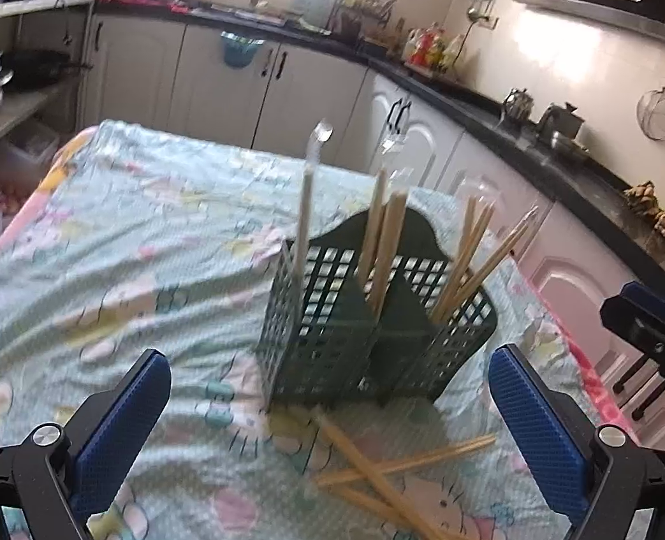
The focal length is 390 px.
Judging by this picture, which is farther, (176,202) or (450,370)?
(176,202)

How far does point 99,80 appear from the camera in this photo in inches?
51.95

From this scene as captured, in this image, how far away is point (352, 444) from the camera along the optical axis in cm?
28.7

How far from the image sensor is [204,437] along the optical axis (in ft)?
0.85

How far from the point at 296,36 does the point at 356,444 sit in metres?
1.60

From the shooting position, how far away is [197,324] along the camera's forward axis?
34.5cm

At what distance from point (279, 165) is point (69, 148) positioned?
1.223ft

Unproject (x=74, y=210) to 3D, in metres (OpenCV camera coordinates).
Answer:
(-0.315, -0.069, 0.403)

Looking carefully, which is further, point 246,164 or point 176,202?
point 246,164

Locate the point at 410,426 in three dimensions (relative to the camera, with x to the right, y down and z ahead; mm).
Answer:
(70, 142, 332)

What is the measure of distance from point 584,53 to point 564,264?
3.403 feet

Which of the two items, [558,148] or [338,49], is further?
[338,49]

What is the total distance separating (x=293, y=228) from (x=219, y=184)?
13.9 cm

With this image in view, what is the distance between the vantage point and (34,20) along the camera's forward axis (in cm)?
102.2

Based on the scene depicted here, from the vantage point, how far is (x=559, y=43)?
47.35 inches

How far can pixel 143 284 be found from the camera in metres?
0.35

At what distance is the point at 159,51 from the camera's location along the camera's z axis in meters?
1.32
